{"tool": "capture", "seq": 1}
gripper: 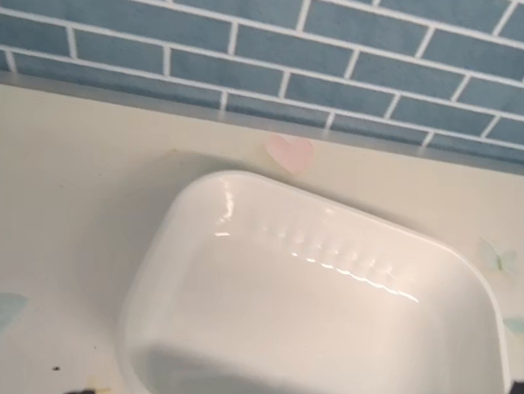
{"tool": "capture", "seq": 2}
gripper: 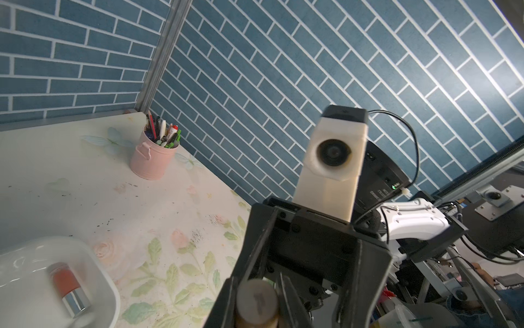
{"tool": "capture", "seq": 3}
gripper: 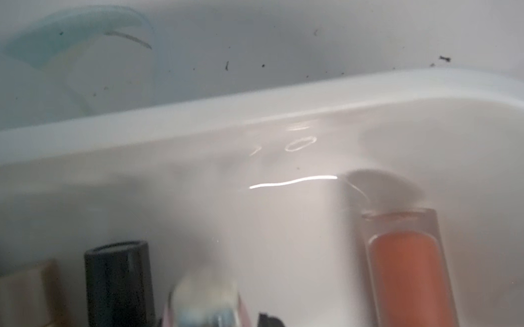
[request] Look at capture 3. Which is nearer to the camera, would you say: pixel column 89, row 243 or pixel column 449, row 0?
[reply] Pixel column 89, row 243
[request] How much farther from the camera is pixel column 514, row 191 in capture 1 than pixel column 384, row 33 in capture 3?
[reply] 33.8 centimetres
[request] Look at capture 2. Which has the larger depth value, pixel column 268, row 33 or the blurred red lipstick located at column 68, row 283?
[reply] Pixel column 268, row 33
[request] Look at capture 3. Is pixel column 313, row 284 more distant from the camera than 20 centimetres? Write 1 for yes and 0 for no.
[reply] 0
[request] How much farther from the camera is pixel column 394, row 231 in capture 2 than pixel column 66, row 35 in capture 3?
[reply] 19.2 centimetres
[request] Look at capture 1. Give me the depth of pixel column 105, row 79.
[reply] 45.9 centimetres
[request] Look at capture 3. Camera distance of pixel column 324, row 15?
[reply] 13.1 centimetres
